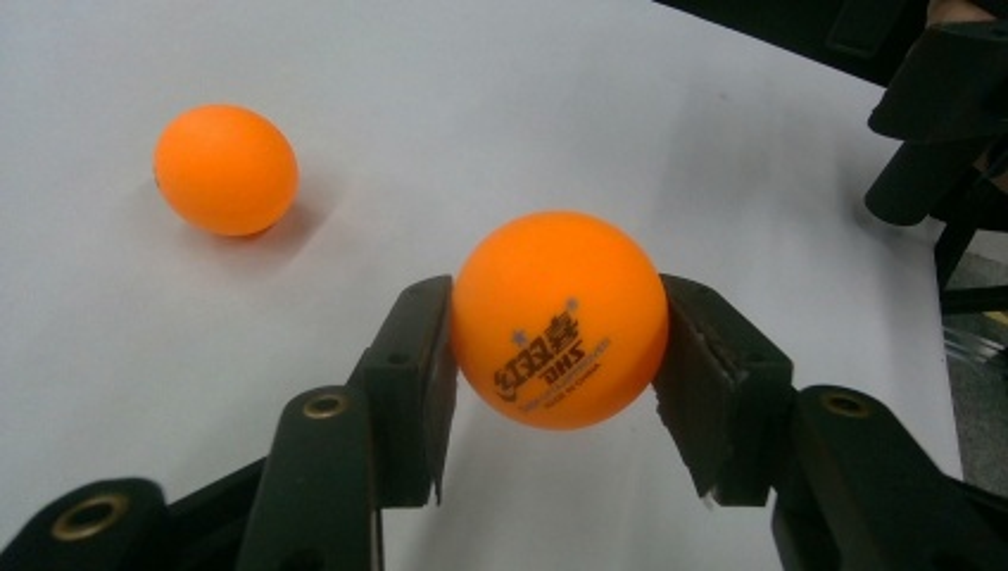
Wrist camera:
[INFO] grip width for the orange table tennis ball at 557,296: 32 millimetres
